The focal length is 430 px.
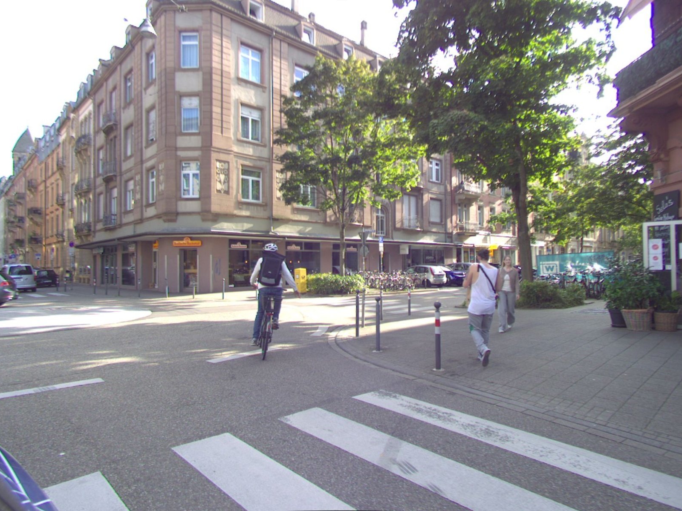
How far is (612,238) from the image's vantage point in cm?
7149

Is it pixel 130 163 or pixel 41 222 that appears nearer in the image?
pixel 130 163

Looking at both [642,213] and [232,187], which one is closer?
[232,187]

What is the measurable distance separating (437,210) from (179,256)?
23.2 m

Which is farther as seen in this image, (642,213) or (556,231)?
(556,231)

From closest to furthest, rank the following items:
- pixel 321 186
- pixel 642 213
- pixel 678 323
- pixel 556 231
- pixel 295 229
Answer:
1. pixel 678 323
2. pixel 321 186
3. pixel 295 229
4. pixel 642 213
5. pixel 556 231

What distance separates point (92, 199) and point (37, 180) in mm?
27552

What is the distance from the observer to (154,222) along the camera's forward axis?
24.8 m

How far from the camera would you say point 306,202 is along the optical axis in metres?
24.4

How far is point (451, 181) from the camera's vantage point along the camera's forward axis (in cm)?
3909

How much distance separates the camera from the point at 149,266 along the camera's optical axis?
86.5ft

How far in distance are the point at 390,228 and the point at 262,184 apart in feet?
38.5

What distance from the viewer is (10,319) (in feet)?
35.3

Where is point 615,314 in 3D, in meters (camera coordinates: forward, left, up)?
(10.54, -6.84, -1.44)

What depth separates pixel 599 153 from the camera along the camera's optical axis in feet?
111

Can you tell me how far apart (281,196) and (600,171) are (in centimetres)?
2775

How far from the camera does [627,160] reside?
1245 inches

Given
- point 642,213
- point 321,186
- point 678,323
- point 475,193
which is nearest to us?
point 678,323

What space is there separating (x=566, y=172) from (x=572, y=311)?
5396 millimetres

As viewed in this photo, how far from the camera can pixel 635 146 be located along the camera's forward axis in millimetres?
31676

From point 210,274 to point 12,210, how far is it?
66952 millimetres

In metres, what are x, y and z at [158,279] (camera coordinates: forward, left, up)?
(26.02, 11.12, -1.39)

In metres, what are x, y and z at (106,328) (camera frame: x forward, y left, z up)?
(9.65, 5.29, -1.61)
